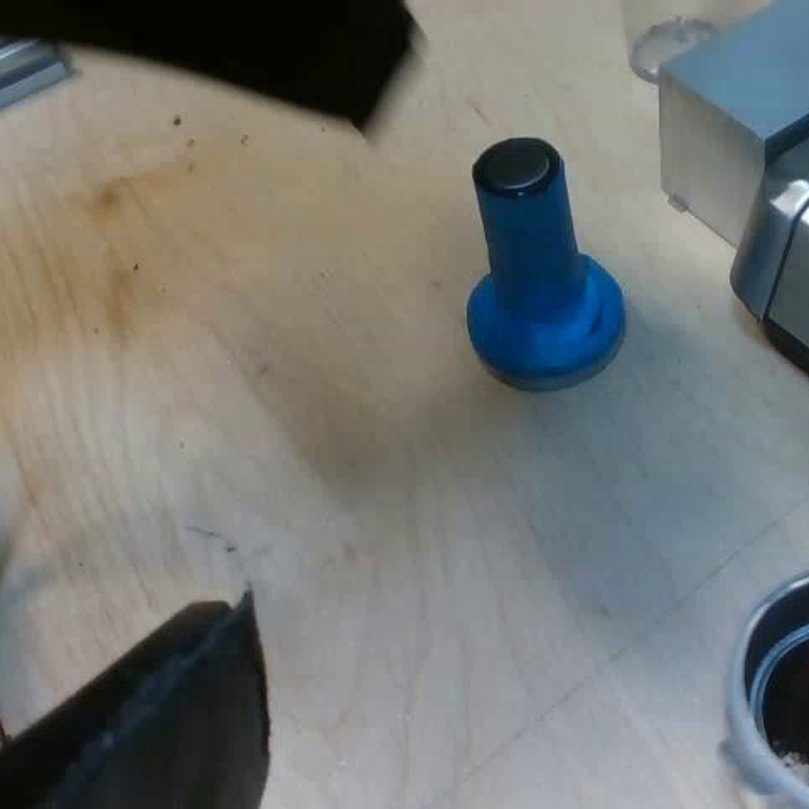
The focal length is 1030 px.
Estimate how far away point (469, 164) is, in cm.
39.0
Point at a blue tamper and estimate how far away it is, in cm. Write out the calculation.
Position in the image: (546, 307)
Opposite edges: (477, 163), (576, 381)
Size in the image = √((576 - 477)² + (381 - 163)²) = 239 px
Real size ≈ 7.3 cm
Distance from the camera = focal length × real size / size in the image = 1030 × 7.3 / 239 = 31.5 cm
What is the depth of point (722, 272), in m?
0.34
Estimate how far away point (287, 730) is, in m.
0.27
